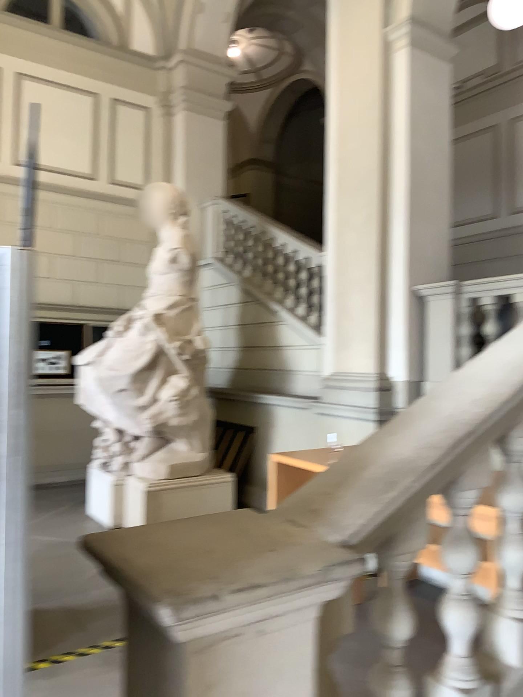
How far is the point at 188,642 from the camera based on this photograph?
1.02m

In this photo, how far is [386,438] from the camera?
63.0 inches

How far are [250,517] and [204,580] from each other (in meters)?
0.38

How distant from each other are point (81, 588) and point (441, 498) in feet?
10.6

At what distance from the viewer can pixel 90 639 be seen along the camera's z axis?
3.42 meters

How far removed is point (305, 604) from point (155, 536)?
0.35 metres

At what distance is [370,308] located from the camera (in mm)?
4969

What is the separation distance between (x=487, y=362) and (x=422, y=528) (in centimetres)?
63

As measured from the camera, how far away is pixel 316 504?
141 cm

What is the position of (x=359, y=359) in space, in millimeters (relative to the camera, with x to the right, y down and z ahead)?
(844, 157, 4945)

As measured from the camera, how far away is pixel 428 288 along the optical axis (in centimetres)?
482

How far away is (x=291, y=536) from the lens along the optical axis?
1255 millimetres

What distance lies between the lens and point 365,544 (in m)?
1.36

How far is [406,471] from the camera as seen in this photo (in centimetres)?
142

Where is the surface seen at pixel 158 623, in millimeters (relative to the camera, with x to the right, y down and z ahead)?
(-172, 474, 974)

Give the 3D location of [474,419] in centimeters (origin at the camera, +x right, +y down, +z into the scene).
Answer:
(56, 21, 152)
